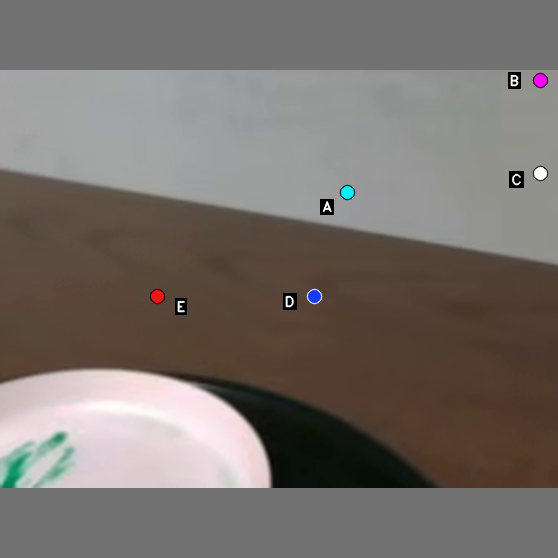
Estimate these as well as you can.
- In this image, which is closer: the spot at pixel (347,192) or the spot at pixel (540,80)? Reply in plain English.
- The spot at pixel (540,80) is closer to the camera.
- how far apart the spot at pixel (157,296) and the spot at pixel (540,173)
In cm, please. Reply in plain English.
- The distance is about 29.6 centimeters.
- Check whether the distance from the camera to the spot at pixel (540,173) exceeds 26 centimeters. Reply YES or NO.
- YES.
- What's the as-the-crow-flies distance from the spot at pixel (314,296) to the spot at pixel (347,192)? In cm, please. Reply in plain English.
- ~10.8 centimeters
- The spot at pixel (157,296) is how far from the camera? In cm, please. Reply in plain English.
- I'd say 58.4 centimeters.
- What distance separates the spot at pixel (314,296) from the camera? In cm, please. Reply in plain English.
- 58.1 centimeters, roughly.
